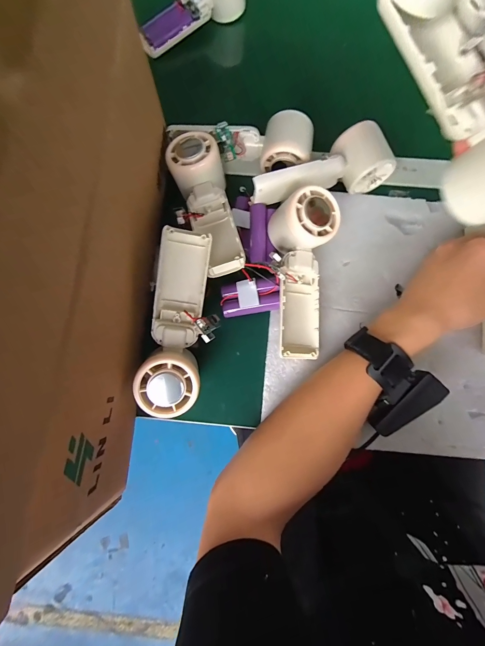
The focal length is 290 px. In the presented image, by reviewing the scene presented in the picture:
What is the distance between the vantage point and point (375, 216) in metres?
0.338

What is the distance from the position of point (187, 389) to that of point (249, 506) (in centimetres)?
10.3

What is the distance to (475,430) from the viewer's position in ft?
0.931

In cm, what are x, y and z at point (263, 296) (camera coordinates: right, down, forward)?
(2.3, -2.8, 30.7)

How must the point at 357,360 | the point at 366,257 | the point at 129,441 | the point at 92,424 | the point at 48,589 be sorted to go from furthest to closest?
the point at 48,589
the point at 366,257
the point at 129,441
the point at 357,360
the point at 92,424

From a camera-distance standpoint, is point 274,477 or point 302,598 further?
point 302,598

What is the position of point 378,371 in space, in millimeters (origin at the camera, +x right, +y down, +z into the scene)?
(110, 39, 236)

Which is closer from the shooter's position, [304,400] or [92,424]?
[92,424]

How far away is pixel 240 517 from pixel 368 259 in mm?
283

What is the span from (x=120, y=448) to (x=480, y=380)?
35.5cm

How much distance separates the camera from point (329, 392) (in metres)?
0.248

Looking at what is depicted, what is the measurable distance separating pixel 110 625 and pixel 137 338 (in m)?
1.090

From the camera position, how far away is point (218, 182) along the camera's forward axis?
0.324 metres

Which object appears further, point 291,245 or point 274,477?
point 291,245

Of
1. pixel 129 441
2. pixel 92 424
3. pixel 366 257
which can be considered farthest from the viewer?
pixel 366 257

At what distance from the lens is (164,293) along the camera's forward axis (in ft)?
0.893

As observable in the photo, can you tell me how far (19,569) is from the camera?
0.130m

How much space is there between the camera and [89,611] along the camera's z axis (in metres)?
0.874

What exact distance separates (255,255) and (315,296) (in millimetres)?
77

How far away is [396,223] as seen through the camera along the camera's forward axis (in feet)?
1.105

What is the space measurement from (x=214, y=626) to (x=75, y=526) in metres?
0.107

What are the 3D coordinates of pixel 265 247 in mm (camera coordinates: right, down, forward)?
(25, -82, 315)

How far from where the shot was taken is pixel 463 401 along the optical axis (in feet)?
0.951
